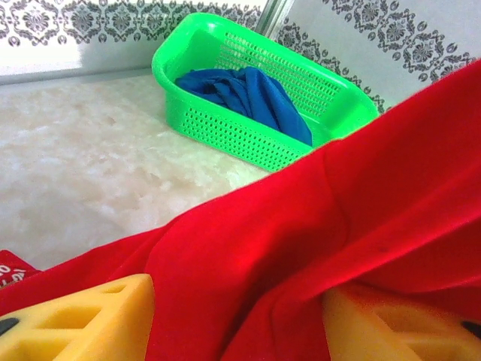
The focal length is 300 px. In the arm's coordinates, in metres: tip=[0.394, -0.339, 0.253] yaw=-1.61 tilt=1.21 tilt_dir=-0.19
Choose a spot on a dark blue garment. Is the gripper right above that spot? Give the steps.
Dark blue garment: pixel (246, 90)
Where the gripper would land: (238, 290)
Gap right in the image ≈ 0.070 m
Gap up in the image ≈ 0.378 m
Image right, in the arm's axes = (cos(yaw), sin(yaw)) = (cos(-1.61), sin(-1.61)) = (-0.039, -0.999)
Image up, in the arm's axes = (-sin(yaw), cos(yaw)) = (0.999, -0.039)
Move = gap right × image right + gap up × image up = 0.070 × (-0.039, -0.999) + 0.378 × (0.999, -0.039) = (0.375, -0.085) m
Target = tip + move = (0.394, -0.339) + (0.375, -0.085) = (0.769, -0.424) m
Length of the move = √(0.375² + (-0.085)²) = 0.385 m
Lined up (within 0.02 m)? 0.385 ≥ 0.02, so no
